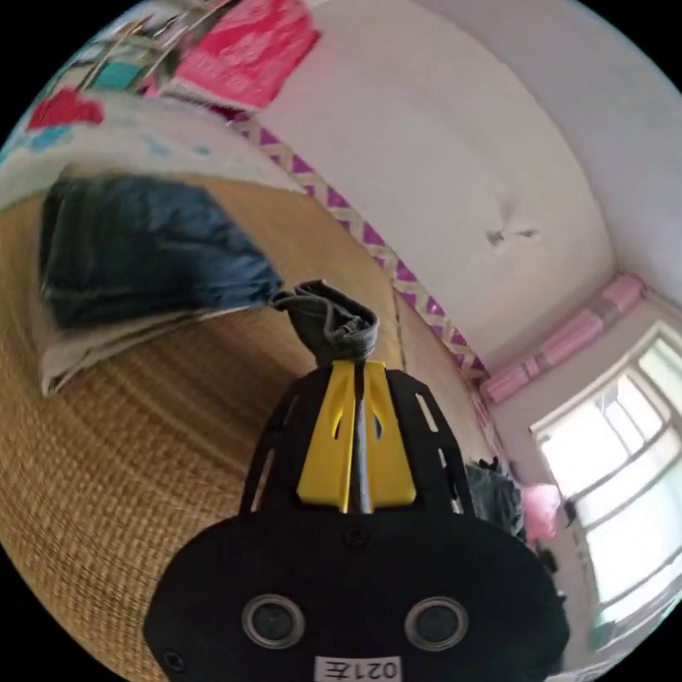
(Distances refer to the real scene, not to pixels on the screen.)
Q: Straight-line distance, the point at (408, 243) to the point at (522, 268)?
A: 4.2 feet
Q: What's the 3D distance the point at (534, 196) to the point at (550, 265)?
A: 2.6 feet
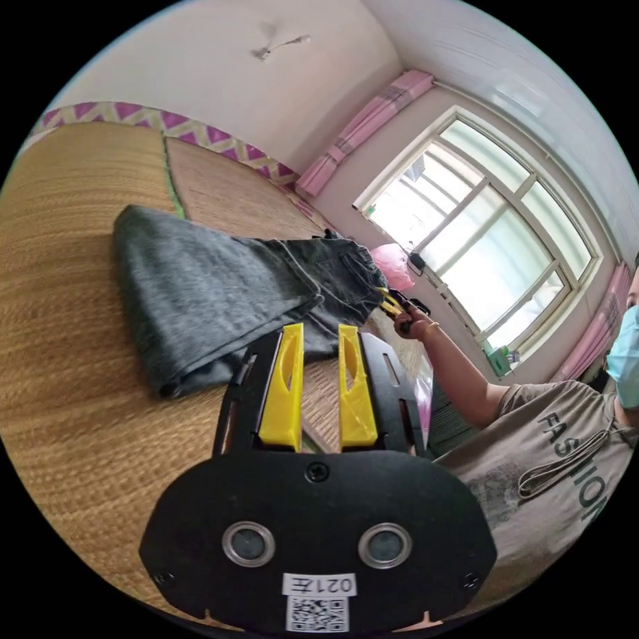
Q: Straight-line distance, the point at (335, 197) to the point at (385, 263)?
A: 4.7 feet
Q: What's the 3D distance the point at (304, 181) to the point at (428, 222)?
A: 5.3 feet
